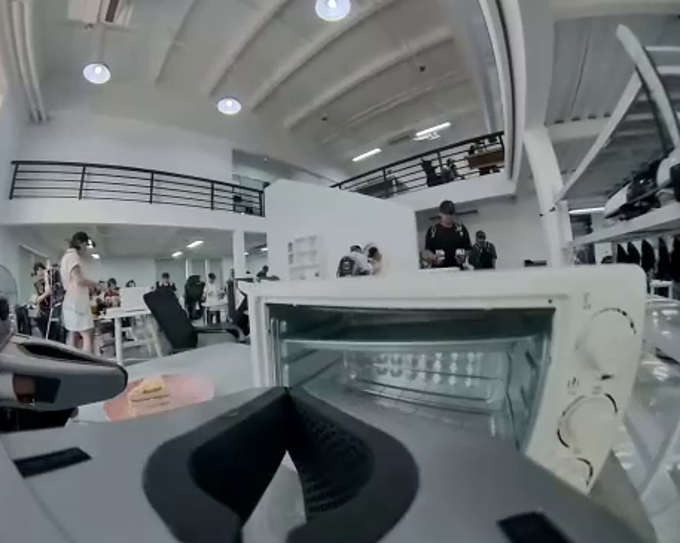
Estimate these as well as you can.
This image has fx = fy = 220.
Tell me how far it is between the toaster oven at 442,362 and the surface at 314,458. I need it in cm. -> approximately 39.1 centimetres
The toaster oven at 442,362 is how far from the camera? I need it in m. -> approximately 0.401 metres
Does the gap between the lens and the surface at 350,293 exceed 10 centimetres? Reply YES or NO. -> YES
